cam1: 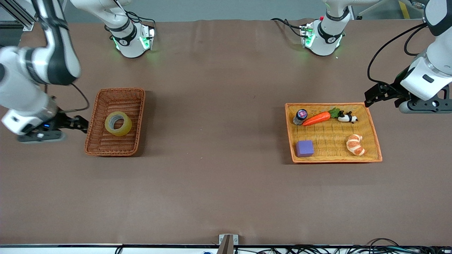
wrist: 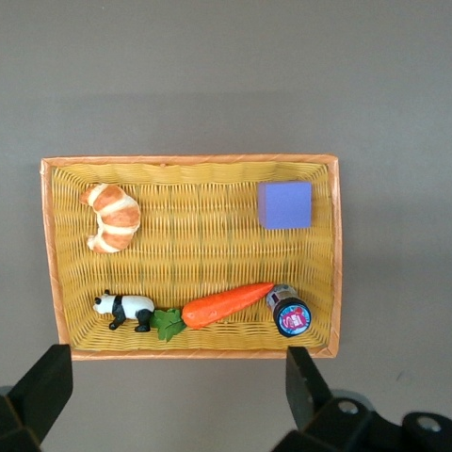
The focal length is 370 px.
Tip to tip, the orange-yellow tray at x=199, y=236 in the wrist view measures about 39.7 cm.
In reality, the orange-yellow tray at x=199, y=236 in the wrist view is 27.7 cm wide.
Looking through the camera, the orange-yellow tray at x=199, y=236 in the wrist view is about 55.2 cm away.
